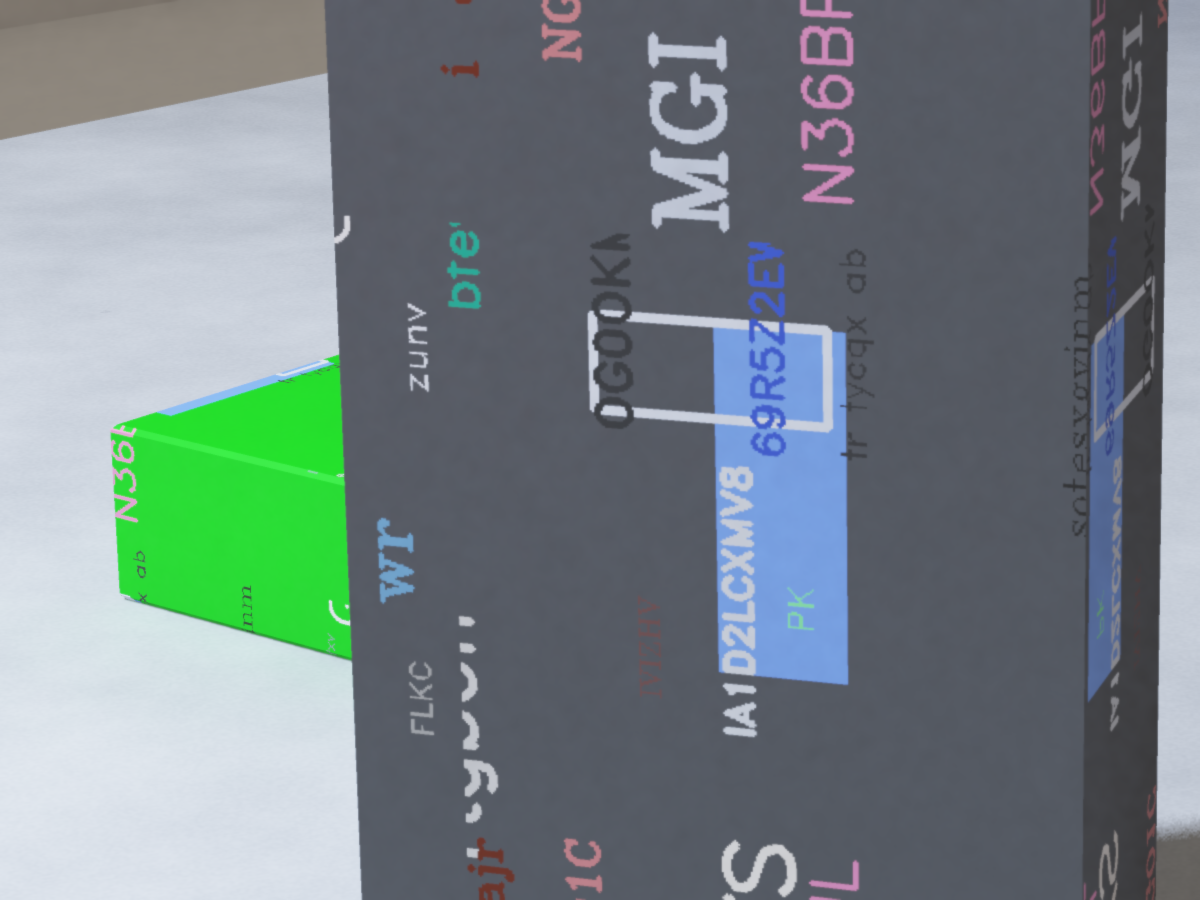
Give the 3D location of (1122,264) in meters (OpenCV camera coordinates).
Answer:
(0.057, -0.020, 0.486)

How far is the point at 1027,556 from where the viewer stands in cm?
48.2

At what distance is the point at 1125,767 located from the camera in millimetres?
507

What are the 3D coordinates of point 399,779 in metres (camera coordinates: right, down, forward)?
(-0.023, 0.038, 0.517)

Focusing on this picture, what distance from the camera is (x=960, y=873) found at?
0.495 meters

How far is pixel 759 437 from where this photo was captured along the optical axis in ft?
1.604

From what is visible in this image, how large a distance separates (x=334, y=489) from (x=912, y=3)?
20.2cm

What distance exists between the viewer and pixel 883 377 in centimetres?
48.2

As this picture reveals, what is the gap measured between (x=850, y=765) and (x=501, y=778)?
0.043 metres

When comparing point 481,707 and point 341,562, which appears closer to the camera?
point 481,707

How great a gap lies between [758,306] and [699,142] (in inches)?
0.75

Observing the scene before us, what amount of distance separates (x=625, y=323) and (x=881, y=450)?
3.2 centimetres

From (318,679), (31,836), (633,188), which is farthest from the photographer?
(318,679)

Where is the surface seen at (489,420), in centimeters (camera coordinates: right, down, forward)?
(-1.2, -0.3, 50.0)

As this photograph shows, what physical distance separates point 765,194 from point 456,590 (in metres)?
0.062

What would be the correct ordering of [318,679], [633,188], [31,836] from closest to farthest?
1. [633,188]
2. [31,836]
3. [318,679]

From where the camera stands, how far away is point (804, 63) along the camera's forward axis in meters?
0.475

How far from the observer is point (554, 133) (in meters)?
0.487

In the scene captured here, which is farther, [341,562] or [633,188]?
[341,562]

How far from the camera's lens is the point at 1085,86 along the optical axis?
0.465 meters

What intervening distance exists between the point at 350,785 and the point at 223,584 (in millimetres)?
72

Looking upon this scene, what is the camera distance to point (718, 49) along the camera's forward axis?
47.8 centimetres

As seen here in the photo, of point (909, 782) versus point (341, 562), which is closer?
point (909, 782)
